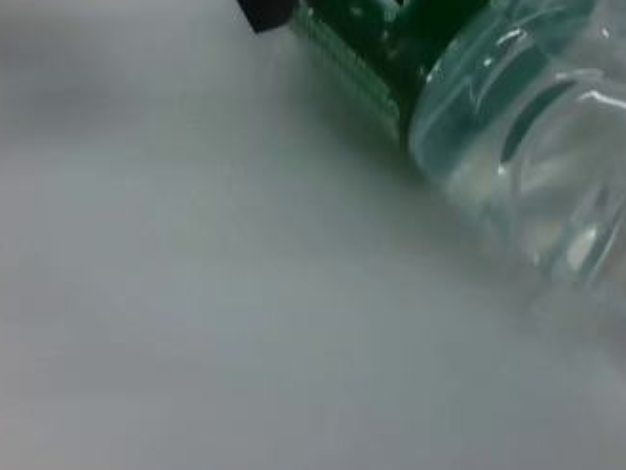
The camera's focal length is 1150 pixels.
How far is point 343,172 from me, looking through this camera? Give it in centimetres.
Estimated at 26.9 cm.
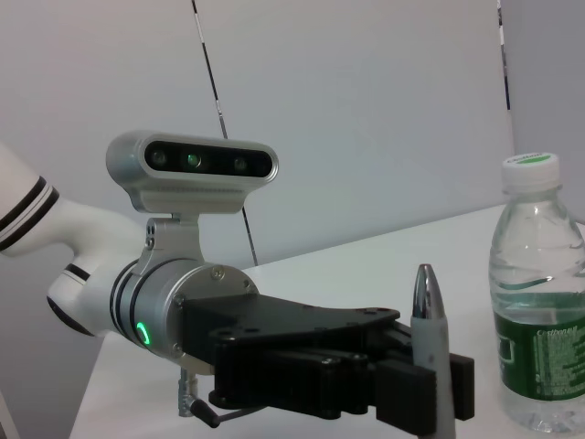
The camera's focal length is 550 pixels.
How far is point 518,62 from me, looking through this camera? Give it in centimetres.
Estimated at 73.8 cm.
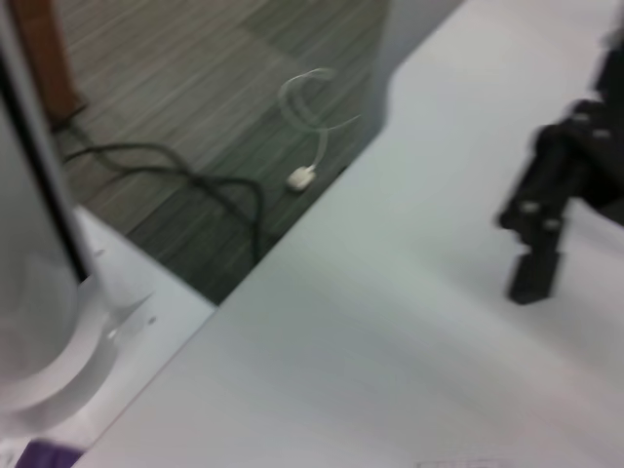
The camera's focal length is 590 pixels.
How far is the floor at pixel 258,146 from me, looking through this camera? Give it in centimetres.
Estimated at 137.3 cm.
